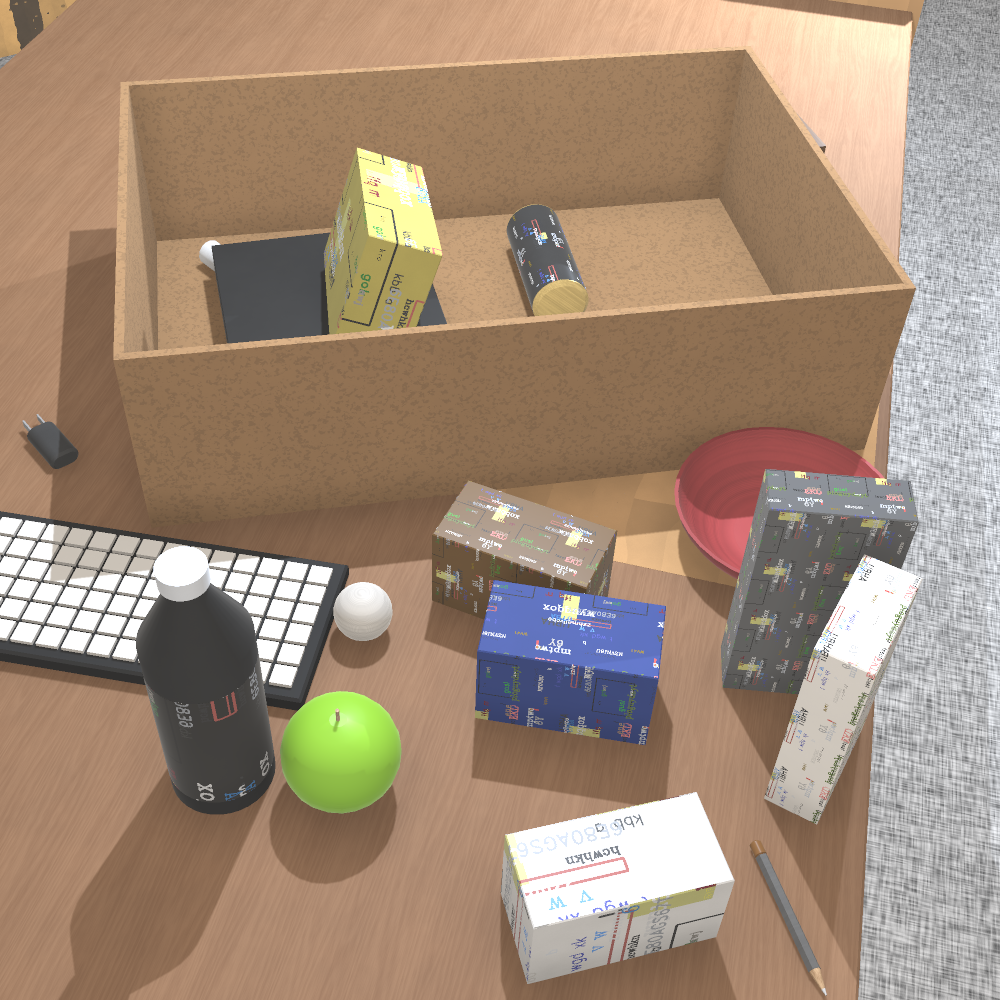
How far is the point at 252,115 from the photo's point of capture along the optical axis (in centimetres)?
121.9

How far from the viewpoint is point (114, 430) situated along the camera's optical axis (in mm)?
1104

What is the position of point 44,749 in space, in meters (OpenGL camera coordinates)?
(-0.308, -0.169, -0.880)

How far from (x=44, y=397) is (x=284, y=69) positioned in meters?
0.619

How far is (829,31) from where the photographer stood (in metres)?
1.678

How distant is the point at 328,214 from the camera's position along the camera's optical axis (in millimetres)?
1310

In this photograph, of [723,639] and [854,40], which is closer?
[723,639]

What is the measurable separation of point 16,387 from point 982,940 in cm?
122.9

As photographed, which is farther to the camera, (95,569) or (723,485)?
(723,485)

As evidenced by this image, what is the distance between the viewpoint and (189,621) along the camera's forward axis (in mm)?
737

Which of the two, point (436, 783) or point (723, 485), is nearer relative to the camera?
point (436, 783)

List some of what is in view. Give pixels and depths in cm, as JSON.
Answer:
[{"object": "plug", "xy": [51, 444], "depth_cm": 106.6}]

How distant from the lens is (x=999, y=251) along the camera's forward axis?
2.534 m

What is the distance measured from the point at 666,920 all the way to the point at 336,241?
0.644 meters

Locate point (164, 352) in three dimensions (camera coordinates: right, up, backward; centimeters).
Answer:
(-23.6, 10.4, -91.3)

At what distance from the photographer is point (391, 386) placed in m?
0.970

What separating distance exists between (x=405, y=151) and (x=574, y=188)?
18.4 cm

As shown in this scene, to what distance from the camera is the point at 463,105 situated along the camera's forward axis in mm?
1252
